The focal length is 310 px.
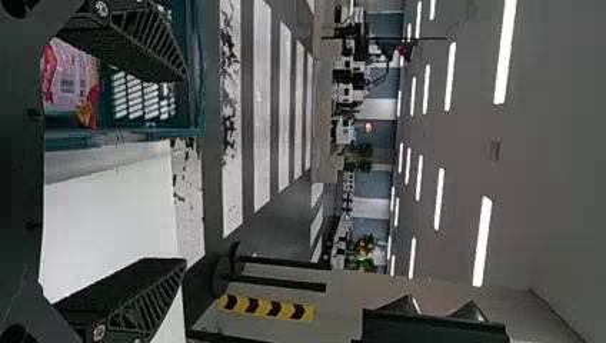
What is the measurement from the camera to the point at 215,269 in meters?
2.460

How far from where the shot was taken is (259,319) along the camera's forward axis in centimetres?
251.1

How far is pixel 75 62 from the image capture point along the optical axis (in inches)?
13.81

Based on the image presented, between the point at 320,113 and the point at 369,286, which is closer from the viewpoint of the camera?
the point at 369,286

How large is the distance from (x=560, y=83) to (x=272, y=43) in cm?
282.8

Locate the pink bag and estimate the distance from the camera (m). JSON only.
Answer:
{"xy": [69, 79], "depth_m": 0.346}

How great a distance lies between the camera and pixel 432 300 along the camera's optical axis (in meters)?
2.621

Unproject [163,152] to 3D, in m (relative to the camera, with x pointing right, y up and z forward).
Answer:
(-0.264, 0.034, 0.586)

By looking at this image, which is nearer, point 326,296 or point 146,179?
point 146,179

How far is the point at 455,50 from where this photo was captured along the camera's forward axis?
5684mm

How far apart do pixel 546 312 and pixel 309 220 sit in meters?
4.771

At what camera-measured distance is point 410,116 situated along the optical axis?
10344 mm

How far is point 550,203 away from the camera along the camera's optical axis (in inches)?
102.05

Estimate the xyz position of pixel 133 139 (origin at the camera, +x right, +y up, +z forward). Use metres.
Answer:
(-0.175, 0.032, 0.319)

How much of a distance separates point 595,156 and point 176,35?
9.150 feet

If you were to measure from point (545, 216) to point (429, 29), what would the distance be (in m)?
6.982

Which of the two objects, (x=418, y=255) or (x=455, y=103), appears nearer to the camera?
(x=455, y=103)

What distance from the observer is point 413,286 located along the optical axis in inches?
113.00
